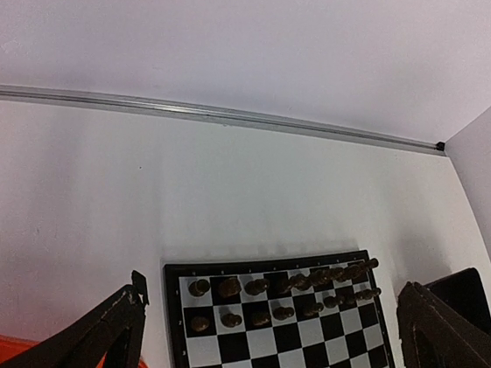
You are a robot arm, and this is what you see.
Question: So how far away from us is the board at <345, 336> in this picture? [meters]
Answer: 0.314 m

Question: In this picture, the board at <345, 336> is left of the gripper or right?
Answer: right

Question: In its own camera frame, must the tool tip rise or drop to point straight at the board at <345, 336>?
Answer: down

